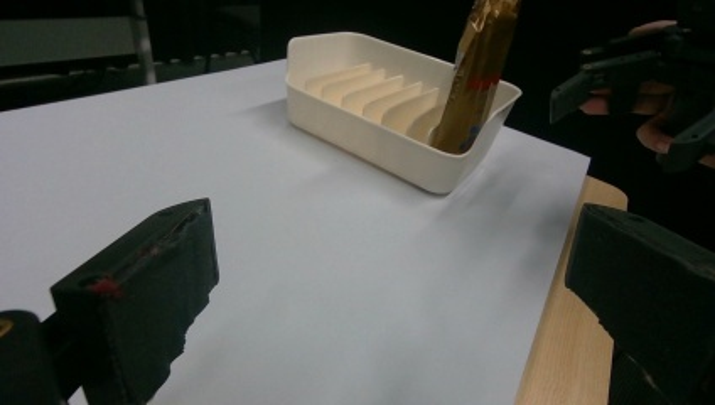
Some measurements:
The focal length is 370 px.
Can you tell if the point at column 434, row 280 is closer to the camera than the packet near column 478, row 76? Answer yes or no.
Yes.
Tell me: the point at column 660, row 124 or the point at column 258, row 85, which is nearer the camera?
point at column 660, row 124
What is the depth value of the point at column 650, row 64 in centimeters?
26.8
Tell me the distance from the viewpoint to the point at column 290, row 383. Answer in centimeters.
19.2
